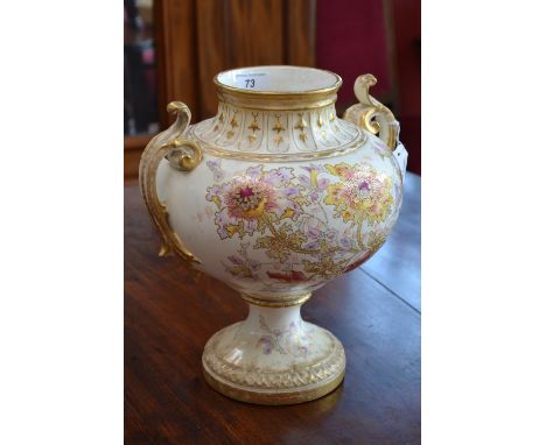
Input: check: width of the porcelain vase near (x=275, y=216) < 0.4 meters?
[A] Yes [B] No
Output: [A] Yes
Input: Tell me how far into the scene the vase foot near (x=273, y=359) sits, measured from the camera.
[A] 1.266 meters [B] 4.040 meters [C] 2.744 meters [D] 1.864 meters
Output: [A] 1.266 meters
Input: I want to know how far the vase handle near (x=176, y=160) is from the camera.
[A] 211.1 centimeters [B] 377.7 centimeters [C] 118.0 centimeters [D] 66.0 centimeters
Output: [C] 118.0 centimeters
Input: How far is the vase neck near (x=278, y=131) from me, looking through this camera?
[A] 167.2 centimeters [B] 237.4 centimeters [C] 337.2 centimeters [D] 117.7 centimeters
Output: [D] 117.7 centimeters
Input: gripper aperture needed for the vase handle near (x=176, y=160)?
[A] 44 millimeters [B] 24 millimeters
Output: [A] 44 millimeters
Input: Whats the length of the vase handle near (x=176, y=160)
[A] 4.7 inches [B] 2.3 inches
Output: [A] 4.7 inches
